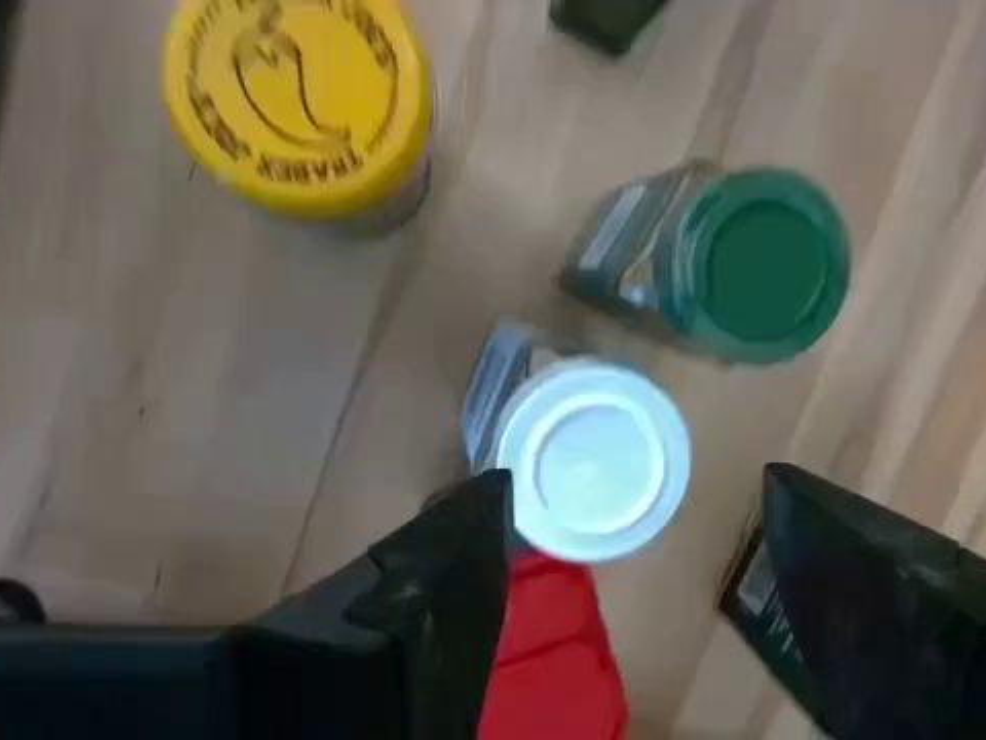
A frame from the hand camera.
Input: Question for the scene: gripper goes 2.6 centimetres ahead in its facing direction — is the green-lidded jar at 754,262 still beyond it? (yes/no)
Output: yes
Input: fingertips—the yellow-lidded jar at 294,101 distance? Use a full sentence.
Output: The straight-line distance between the gripper tips and the yellow-lidded jar at 294,101 is 9.2 centimetres.
Input: How far forward along the gripper's pointing direction does the white-lidded jar at 590,457 sit relative to the gripper's fingertips? Use a full sentence.
Output: The gripper's remaining advance to be level with the white-lidded jar at 590,457 is 2.7 centimetres.
